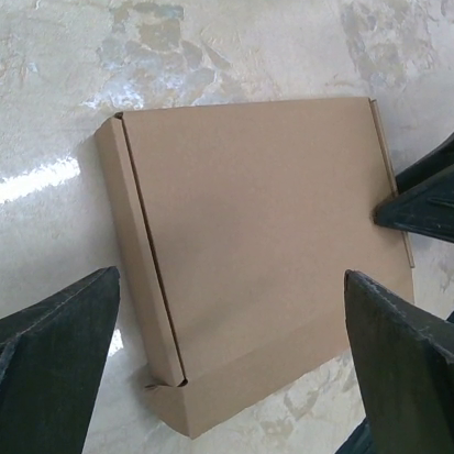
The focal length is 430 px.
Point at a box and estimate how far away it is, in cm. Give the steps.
Location: (244, 202)
Edges: (233, 104), (288, 382)
Size in the image = sqrt((288 - 233)^2 + (382 - 104)^2) = 283 px
Real size ≈ 15.8 cm
Depth = focal length * real size / size in the image = 430 * 15.8 / 283 = 24.0 cm
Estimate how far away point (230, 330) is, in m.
0.219
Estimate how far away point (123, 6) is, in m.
0.242
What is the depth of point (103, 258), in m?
0.217
